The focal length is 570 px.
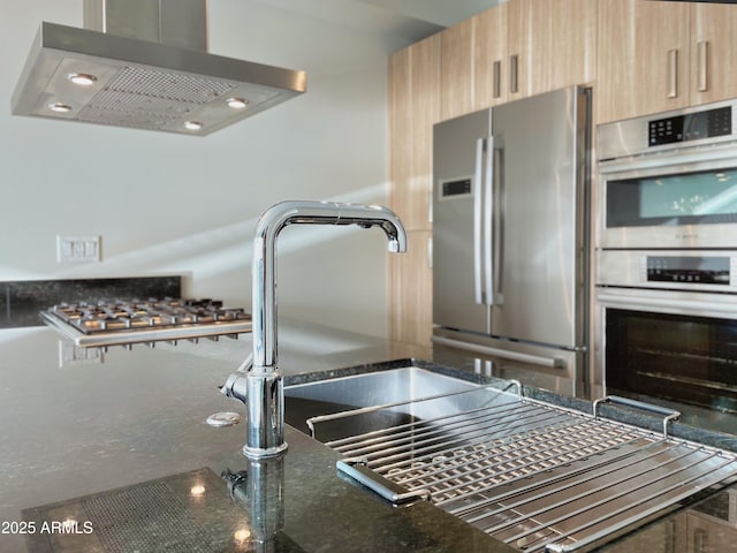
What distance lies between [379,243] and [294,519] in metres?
2.97

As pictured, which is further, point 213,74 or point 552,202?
point 552,202

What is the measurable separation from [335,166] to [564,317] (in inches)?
62.1

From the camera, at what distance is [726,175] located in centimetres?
186

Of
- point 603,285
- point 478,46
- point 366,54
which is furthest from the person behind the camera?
point 366,54

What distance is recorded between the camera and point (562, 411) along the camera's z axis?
38.6 inches

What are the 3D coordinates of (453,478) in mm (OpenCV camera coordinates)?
(102, 243, 690)

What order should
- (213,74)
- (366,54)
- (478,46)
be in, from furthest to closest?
(366,54)
(478,46)
(213,74)

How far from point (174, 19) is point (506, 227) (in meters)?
1.57

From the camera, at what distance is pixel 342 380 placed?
1.22 metres

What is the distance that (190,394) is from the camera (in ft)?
3.12

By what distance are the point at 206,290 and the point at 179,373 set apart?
176cm

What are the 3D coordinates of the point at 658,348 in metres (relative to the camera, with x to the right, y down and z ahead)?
(1.04, 0.26, 2.06)

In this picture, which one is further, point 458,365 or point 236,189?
point 236,189

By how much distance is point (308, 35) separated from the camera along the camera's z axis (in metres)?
3.06

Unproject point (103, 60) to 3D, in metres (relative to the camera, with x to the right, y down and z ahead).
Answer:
(-0.65, -0.53, 1.41)

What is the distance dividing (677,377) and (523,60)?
4.80 ft

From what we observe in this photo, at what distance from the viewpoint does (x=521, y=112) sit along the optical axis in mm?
2480

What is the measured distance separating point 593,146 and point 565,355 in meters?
0.83

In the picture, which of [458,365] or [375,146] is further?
[375,146]

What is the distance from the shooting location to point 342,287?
331cm

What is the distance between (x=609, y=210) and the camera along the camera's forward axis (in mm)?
2201

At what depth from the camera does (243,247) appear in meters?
2.93
